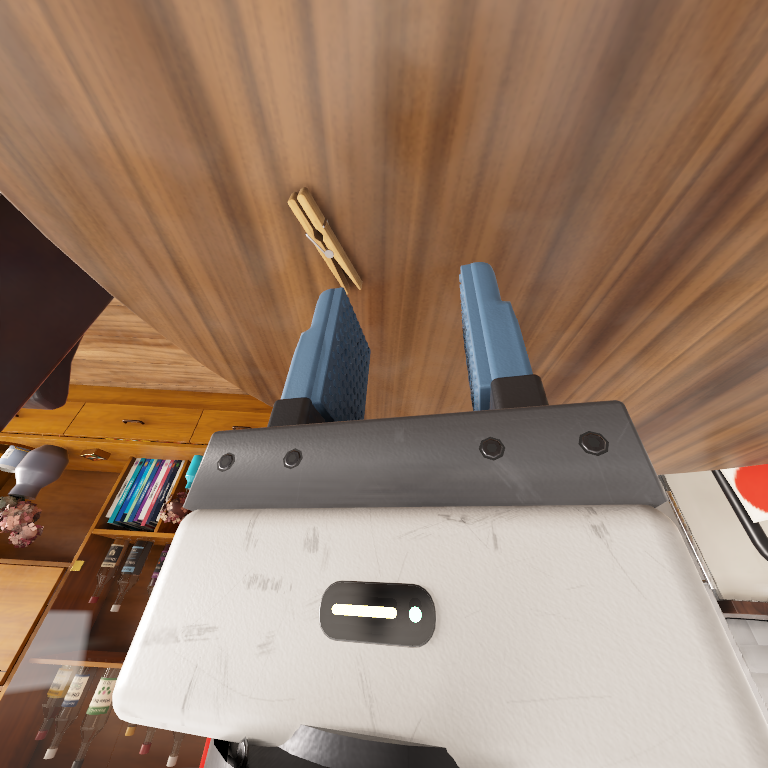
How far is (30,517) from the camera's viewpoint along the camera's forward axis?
1.412 meters

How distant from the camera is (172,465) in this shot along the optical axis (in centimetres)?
168.1

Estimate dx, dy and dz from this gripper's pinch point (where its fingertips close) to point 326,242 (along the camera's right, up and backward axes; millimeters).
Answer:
(-47, 63, -74)

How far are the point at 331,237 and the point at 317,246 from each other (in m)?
0.011

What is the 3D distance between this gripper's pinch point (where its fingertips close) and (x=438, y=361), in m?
0.186

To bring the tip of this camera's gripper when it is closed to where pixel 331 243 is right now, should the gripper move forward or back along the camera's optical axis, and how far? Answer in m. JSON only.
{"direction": "forward", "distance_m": 0.074}

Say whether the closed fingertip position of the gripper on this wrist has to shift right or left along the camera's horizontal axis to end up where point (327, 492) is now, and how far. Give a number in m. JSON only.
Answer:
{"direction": "left", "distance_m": 0.022}

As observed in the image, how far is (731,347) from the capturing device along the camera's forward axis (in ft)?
0.897

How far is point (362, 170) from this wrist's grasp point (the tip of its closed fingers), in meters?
0.106

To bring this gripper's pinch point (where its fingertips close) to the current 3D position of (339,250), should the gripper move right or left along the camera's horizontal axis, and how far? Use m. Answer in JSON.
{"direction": "left", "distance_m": 0.040}

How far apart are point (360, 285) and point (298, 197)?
0.069m

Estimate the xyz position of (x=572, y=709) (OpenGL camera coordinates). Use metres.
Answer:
(0.024, -0.041, -0.039)

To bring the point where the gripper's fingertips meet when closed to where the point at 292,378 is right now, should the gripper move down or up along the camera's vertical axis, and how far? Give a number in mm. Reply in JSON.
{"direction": "down", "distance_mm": 27}

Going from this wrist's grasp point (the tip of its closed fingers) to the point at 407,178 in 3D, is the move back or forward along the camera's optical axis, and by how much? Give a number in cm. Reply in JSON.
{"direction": "forward", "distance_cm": 5.0}

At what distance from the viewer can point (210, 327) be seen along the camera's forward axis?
285 mm

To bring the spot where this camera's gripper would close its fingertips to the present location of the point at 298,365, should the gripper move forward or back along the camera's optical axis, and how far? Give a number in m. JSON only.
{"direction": "back", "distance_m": 0.030}

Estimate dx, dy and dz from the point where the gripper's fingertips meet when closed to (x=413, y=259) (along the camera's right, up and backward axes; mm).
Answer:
(11, 59, -92)

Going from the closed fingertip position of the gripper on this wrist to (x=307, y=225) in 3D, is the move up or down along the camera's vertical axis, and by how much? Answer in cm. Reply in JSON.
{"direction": "up", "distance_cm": 7.0}

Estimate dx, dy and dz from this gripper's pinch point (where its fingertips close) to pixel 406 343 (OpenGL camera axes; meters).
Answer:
(0.011, 0.009, -0.162)

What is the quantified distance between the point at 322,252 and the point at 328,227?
1.6 cm
